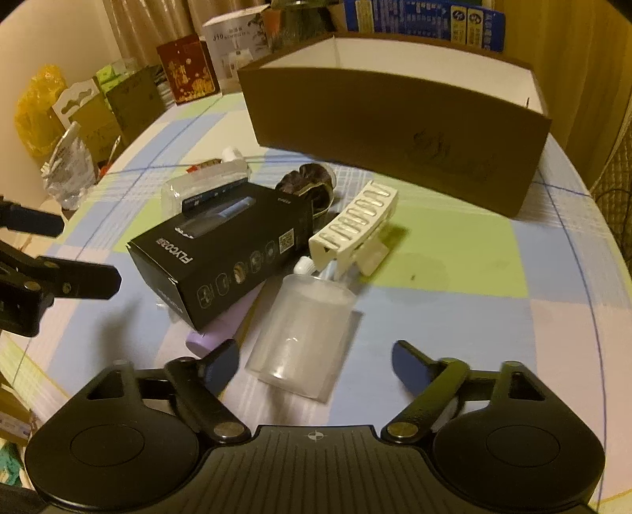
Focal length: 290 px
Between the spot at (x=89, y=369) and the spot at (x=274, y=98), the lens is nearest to the spot at (x=89, y=369).
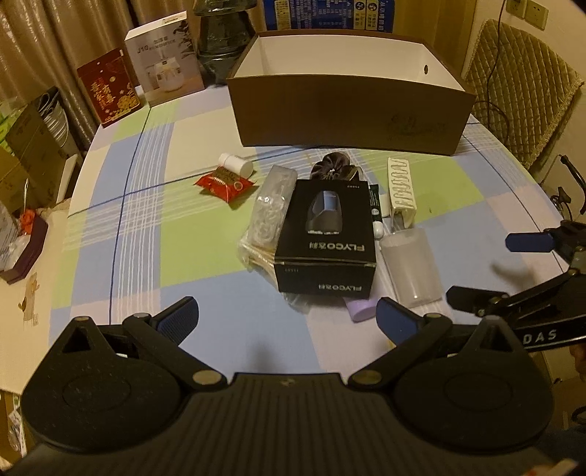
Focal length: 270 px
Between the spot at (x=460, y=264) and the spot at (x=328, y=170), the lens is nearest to the spot at (x=460, y=264).
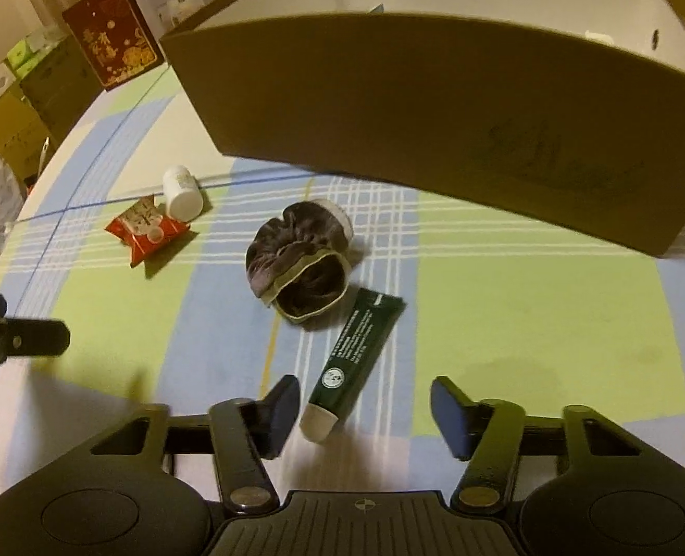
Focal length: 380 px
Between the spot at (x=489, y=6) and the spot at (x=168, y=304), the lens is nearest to the spot at (x=168, y=304).
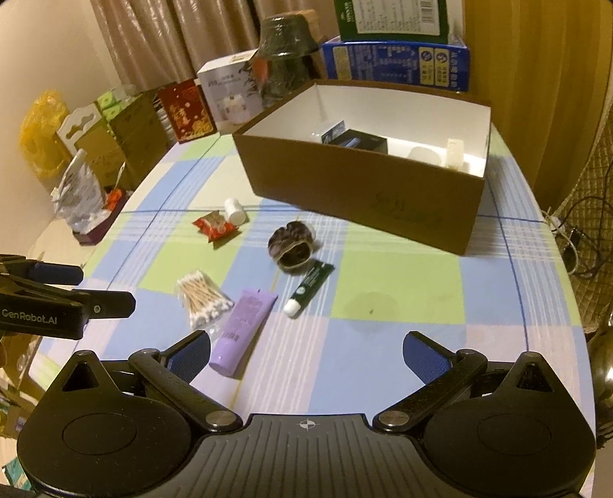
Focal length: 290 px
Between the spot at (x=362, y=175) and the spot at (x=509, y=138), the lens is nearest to the spot at (x=362, y=175).
